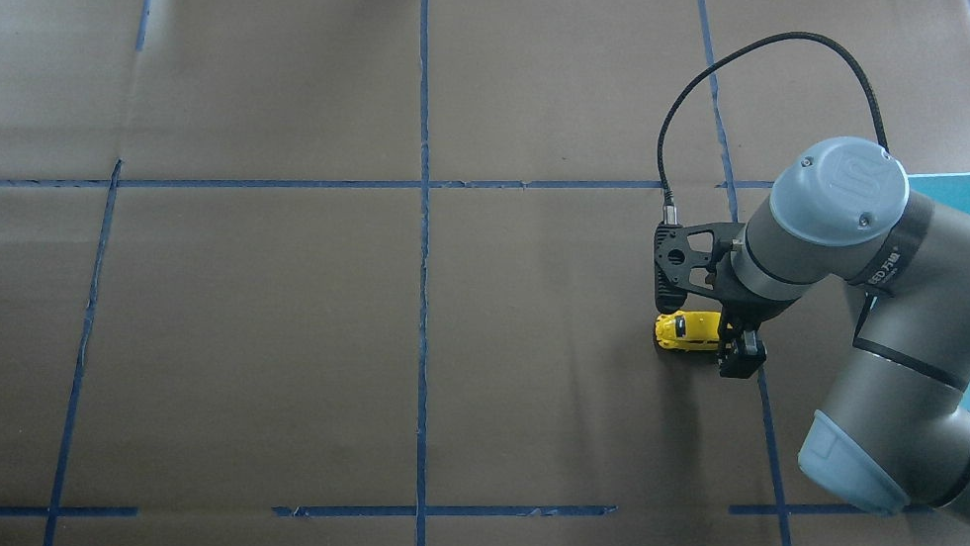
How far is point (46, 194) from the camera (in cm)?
89.0
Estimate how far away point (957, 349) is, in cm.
46.6
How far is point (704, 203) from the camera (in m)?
0.89
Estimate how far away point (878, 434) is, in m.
0.48
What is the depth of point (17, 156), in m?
0.90
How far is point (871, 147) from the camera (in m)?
0.48
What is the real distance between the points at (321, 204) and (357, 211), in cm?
4.8
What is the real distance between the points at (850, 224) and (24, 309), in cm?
86.1
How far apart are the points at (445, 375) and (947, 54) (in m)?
0.85
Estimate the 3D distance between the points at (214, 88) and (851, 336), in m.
0.87
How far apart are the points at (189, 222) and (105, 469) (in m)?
0.31
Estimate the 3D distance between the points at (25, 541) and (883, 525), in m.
0.93
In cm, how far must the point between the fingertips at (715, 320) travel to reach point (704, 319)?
1.3
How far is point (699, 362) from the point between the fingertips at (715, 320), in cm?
7.4
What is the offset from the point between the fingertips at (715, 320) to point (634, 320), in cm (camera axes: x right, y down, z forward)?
-7.2, 0.5, 6.6
